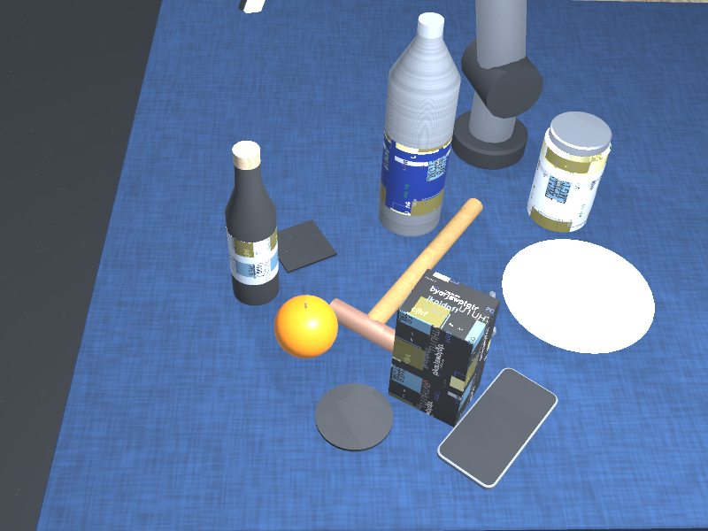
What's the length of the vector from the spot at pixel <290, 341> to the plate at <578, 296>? About 38.9 centimetres.
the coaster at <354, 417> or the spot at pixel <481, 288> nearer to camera The coaster at <354, 417>.
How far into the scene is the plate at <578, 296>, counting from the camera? About 111.0 centimetres.
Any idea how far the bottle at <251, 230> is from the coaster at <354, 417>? About 24.5 centimetres.
